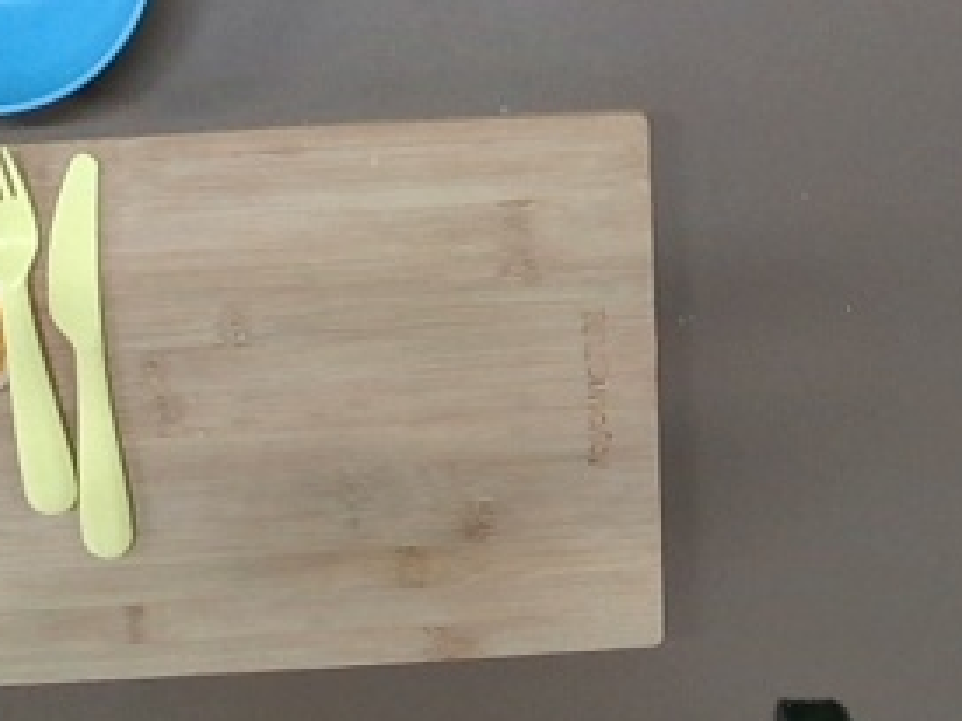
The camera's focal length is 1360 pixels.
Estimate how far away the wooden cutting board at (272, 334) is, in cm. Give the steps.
Actual size ≈ 23.2 cm
Opposite edges: (261, 134), (291, 665)
Size in the image = sqrt((291 - 261)^2 + (665 - 134)^2) = 532 px
Depth = focal length * actual size / size in the image = 1360 * 23.2 / 532 = 59.3 cm
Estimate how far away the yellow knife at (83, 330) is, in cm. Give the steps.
Actual size ≈ 16.6 cm
Opposite edges: (68, 171), (105, 557)
Size in the image = sqrt((105 - 68)^2 + (557 - 171)^2) = 388 px
Depth = focal length * actual size / size in the image = 1360 * 16.6 / 388 = 58.2 cm
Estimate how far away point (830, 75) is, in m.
0.582
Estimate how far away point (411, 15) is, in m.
0.572
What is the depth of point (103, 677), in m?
0.591
